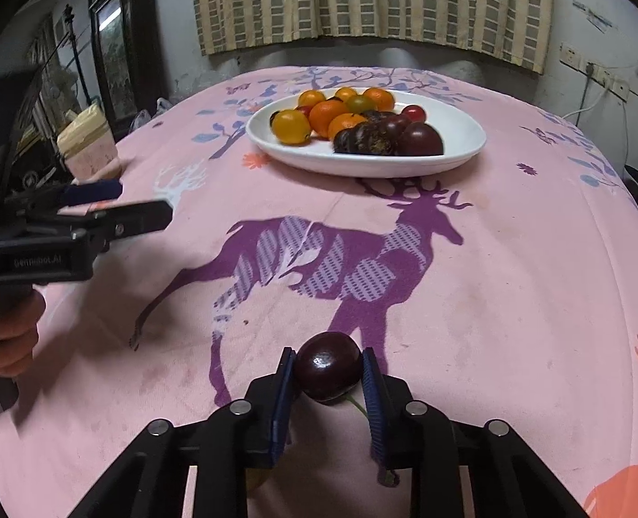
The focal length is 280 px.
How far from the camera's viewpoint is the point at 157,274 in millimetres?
177

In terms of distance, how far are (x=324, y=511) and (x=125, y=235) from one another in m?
0.157

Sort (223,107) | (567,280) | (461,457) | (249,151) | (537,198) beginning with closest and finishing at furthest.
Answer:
(461,457) < (567,280) < (537,198) < (249,151) < (223,107)

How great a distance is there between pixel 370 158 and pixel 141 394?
0.206 metres

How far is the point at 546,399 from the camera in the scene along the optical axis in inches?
3.63

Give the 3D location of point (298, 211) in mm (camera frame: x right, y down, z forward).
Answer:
(-15, -35, 203)

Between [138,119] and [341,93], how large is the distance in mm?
1171

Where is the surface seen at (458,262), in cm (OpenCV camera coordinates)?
(8.6, 0.1, 15.7)

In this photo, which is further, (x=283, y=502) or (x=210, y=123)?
(x=210, y=123)

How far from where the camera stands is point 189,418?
10.9cm

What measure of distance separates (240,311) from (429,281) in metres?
0.109

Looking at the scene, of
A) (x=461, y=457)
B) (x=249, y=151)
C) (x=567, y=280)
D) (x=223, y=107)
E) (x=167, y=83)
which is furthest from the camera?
(x=167, y=83)

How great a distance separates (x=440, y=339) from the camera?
0.414 ft

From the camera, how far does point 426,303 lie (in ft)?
0.463

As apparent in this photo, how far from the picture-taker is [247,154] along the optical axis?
0.274m

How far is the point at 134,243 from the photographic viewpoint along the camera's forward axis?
206mm

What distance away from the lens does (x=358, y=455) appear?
0.310 feet

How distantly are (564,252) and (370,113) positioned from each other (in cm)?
23.4

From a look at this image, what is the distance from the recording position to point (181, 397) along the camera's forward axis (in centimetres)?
11.6

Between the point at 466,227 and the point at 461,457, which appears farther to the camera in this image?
the point at 466,227

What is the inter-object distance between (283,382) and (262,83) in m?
0.616

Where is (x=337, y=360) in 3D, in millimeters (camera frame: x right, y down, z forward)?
(7, 40, 104)

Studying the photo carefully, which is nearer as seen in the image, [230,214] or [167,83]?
[230,214]
